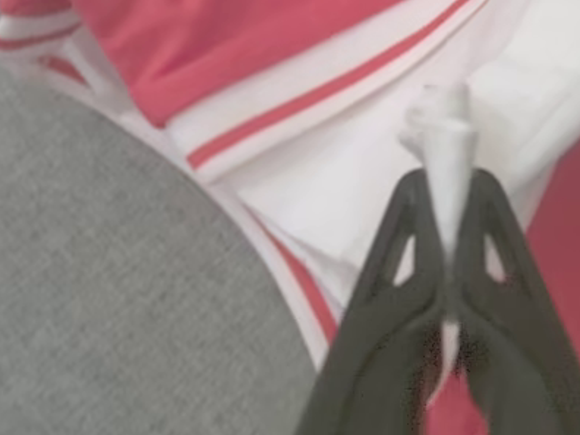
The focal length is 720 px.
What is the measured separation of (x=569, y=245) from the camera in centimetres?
16.3

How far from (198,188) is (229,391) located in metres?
0.050

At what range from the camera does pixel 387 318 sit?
80mm

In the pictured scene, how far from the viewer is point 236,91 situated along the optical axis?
0.173 metres

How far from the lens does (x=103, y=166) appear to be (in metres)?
0.196

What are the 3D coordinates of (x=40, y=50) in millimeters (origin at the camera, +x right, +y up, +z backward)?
(-60, 41, -186)

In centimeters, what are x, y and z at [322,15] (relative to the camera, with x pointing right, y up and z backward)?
(0.8, 5.0, -17.5)

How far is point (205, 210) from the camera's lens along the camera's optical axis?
18.7 centimetres

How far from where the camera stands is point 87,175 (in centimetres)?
19.6

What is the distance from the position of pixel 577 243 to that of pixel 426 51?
58mm

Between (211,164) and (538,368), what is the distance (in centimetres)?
11.0

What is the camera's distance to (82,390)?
7.04 inches

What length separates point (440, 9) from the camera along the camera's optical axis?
0.169 m

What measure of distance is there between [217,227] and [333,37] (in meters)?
0.055

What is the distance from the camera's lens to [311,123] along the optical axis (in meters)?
0.167

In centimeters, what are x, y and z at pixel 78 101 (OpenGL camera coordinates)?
(-5.5, 3.1, -20.4)

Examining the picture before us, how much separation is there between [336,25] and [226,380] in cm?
8.7

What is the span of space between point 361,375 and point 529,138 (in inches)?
2.23
